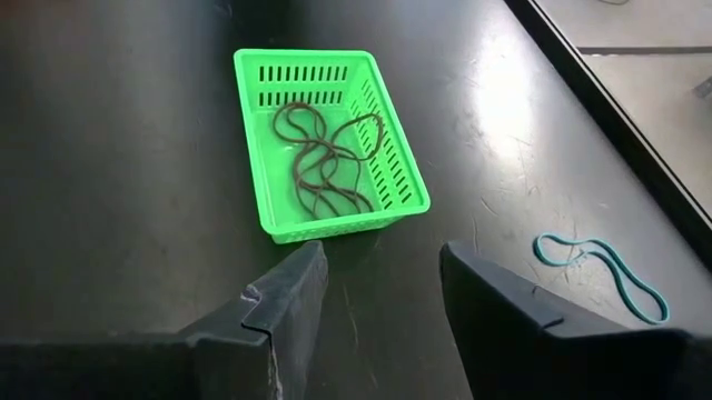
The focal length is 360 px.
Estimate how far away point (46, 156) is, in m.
0.250
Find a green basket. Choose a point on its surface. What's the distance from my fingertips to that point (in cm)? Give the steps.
Where the fingertips would meet: at (391, 263), depth ≈ 10.9 cm
Green basket: at (327, 78), depth ≈ 31.2 cm
Forward = object depth − fingertip depth = 31.2 − 10.9 = 20.3 cm
Right of the fingertips ≈ -3.5 cm
Down from the fingertips ≈ -12.5 cm
Straight-line distance = √(forward² + right² + down²) = √(20.3² + (-3.5)² + (-12.5)²) = 24.1 cm
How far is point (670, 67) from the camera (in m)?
2.348
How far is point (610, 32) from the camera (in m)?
2.359
